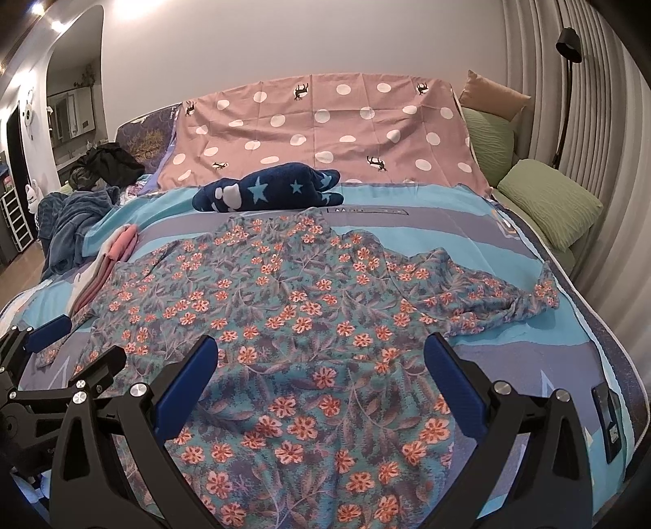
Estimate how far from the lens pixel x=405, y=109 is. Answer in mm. Its depth is about 950 millimeters.
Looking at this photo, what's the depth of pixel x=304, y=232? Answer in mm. About 392 millimeters from the camera.
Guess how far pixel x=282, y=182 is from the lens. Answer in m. Around 0.499 meters.
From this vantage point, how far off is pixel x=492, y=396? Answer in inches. It's roughly 2.3 inches from the lens.
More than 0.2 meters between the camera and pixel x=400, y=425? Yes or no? No
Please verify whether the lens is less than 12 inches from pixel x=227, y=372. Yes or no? Yes
